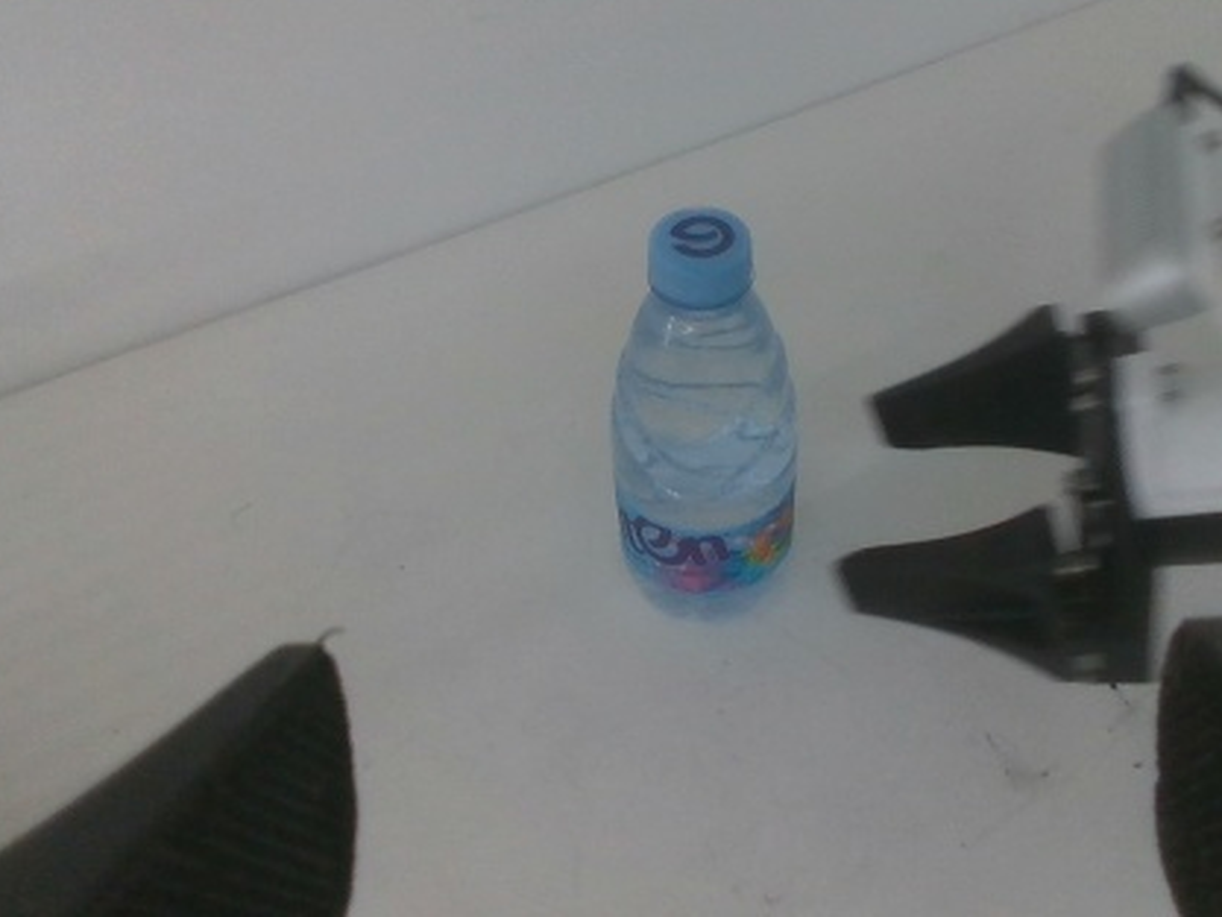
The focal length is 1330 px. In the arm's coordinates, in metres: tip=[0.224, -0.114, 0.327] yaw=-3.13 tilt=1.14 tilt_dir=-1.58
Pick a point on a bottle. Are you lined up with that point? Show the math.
Bottle: pixel (710, 420)
Where the gripper would land if it went straight down: below the picture
Error right in the picture: about 0.004 m
Error up in the picture: about 0.228 m
Picture right, in the arm's axes = (cos(yaw), sin(yaw)) = (cos(-3.13), sin(-3.13)) = (-1.000, -0.012)
Picture up, in the arm's axes = (-sin(yaw), cos(yaw)) = (0.012, -1.000)
Move = error right * picture right + error up * picture up = 0.004 * (-1.000, -0.012) + 0.228 * (0.012, -1.000) = (-0.001, -0.228) m
New position = tip + move = (0.224, -0.114) + (-0.001, -0.228) = (0.223, -0.342) m
Length of the move = sqrt((-0.001)^2 + (-0.228)^2) = 0.228 m
Lined up (within 0.02 m)? 0.228 >= 0.02, so no
